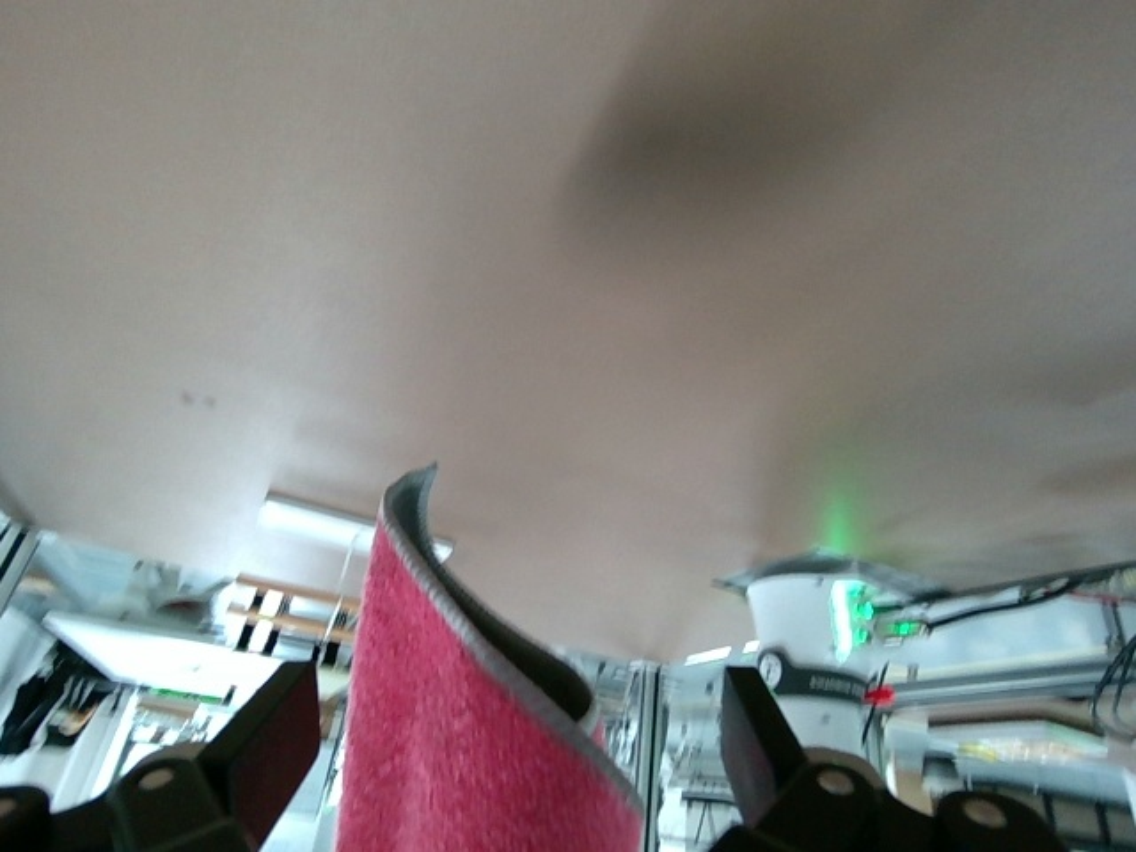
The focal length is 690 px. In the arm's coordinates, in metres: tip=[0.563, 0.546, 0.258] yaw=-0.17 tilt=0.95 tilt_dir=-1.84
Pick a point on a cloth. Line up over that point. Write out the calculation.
Cloth: at (444, 744)
Where the gripper would land: (527, 678)
Gap right in the image ≈ -0.019 m
Gap up in the image ≈ -0.014 m
Image right, in the arm's axes = (cos(yaw), sin(yaw)) = (cos(-0.17), sin(-0.17)) = (0.986, -0.169)
Image up, in the arm's axes = (-sin(yaw), cos(yaw)) = (0.169, 0.986)
Move = gap right × image right + gap up × image up = -0.019 × (0.986, -0.169) + (-0.014) × (0.169, 0.986) = (-0.021, -0.011) m
Target = tip + move = (0.563, 0.546) + (-0.021, -0.011) = (0.542, 0.535) m
Distance to move = √((-0.021)² + (-0.011)²) = 0.024 m
Lined up already (within 0.02 m)? 0.024 ≥ 0.02, so no
